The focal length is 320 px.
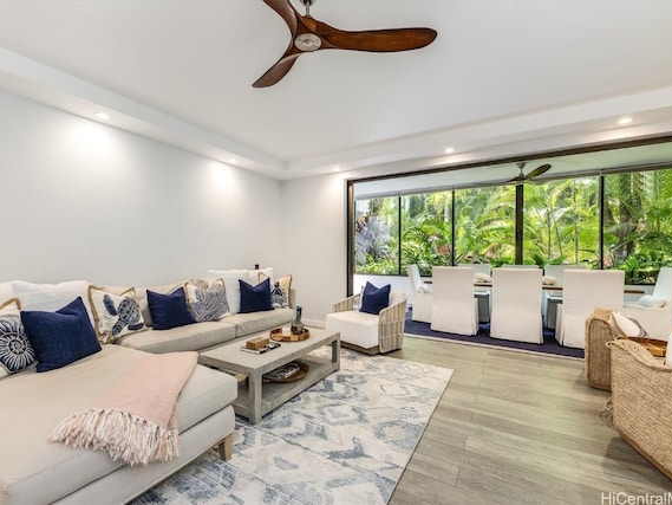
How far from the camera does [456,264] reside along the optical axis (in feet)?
23.5

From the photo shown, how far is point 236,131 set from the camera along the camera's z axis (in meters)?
3.97

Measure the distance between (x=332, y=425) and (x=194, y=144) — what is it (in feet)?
11.5

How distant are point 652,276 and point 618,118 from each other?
11.9 feet

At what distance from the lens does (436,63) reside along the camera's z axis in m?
2.60

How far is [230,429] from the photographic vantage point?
1.89 meters

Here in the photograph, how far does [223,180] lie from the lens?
4.64 m

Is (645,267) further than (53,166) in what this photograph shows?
Yes

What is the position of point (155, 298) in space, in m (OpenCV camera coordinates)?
(-1.84, 0.47, 3.15)

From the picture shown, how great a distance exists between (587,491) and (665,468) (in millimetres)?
492

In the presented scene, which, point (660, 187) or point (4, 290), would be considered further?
point (660, 187)

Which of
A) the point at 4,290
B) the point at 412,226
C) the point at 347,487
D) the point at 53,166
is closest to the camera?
the point at 347,487

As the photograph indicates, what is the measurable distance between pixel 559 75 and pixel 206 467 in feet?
13.0

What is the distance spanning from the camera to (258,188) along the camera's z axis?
5.28m

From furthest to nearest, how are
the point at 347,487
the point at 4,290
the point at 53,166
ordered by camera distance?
the point at 53,166 > the point at 4,290 > the point at 347,487

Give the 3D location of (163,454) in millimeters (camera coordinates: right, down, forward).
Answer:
(-779, 909, 1401)

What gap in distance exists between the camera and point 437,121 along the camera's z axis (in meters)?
3.80

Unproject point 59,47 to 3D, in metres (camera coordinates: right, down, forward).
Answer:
(-2.05, -1.52, 2.27)

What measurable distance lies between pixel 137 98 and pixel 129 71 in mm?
536

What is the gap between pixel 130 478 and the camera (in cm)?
139

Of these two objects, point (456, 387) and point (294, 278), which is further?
point (294, 278)

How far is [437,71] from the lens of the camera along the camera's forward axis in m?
2.73

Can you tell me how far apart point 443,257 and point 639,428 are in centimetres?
544
